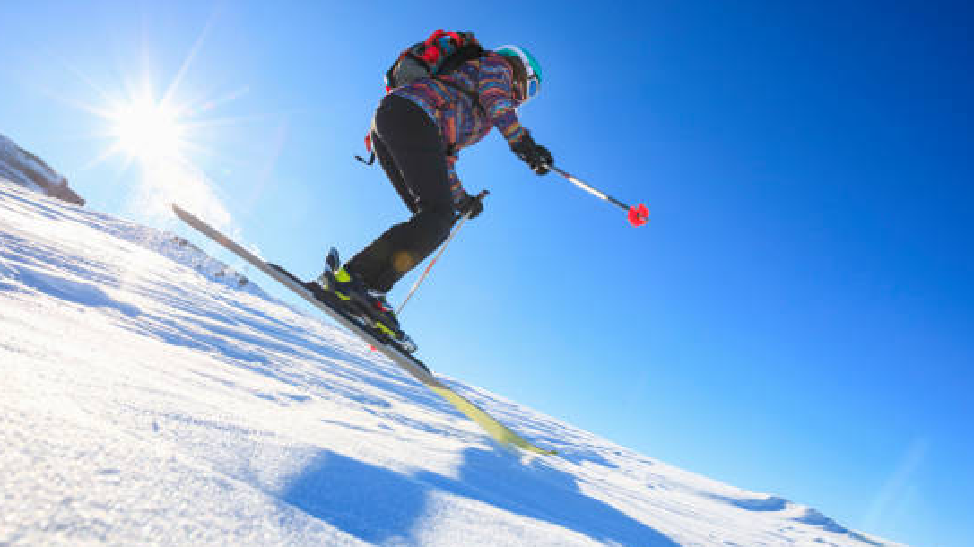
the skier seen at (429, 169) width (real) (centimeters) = 46
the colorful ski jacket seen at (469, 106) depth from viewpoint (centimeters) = 204
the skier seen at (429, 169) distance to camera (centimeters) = 186
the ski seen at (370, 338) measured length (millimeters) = 1753
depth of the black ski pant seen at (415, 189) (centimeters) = 188
